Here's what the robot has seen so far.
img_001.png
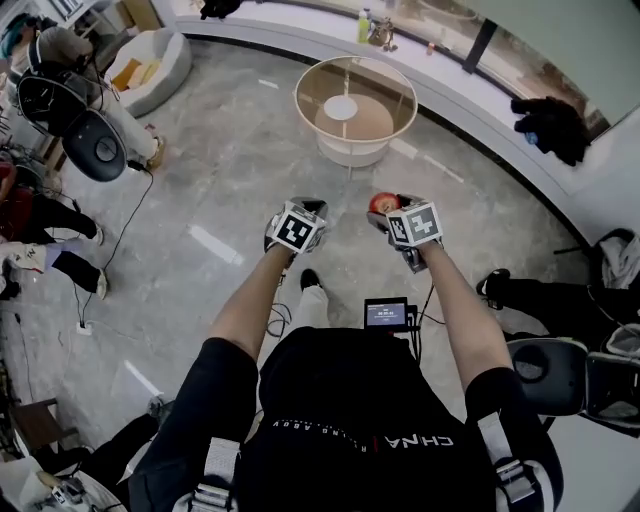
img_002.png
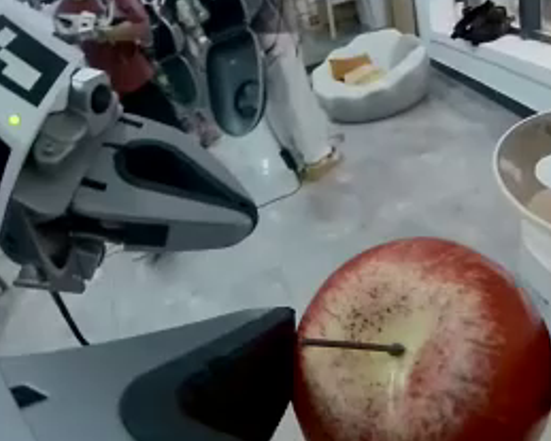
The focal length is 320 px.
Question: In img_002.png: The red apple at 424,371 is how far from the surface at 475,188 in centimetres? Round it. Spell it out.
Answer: One hundred fifty-five centimetres.

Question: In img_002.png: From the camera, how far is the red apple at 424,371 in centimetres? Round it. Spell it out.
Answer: Seven centimetres.

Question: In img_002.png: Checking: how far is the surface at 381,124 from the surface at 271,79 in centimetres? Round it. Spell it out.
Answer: Ninety-three centimetres.

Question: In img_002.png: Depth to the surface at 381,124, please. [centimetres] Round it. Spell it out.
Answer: Two hundred fourteen centimetres.

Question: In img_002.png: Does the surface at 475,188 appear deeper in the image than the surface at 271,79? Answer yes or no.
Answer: No.

